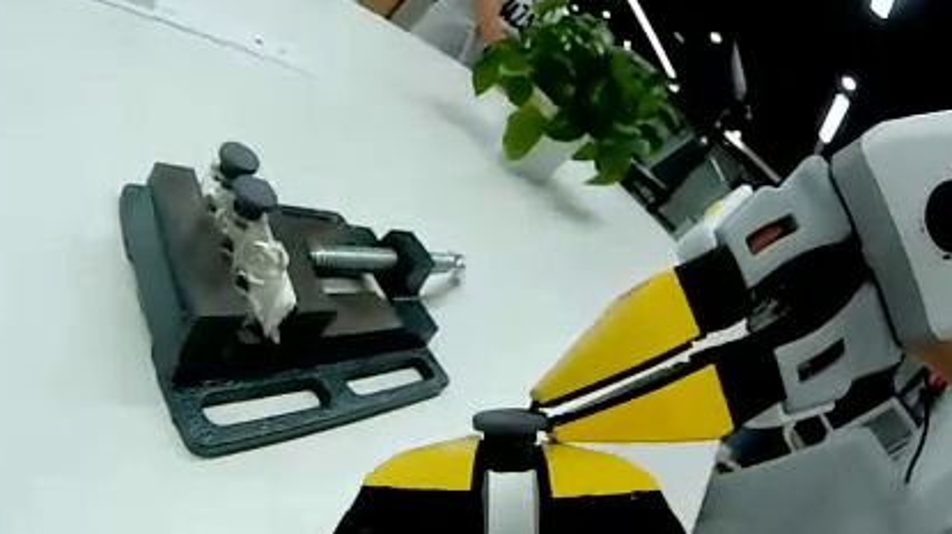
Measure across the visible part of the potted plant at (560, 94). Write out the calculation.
Real size ~ 29.9 cm
Opposite edges: (501, 42), (632, 157)
Apparent size = sqrt((632 - 501)**2 + (157 - 42)**2) = 174 px
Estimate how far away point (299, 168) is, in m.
0.335
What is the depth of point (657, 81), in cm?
78.5
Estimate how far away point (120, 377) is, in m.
0.130
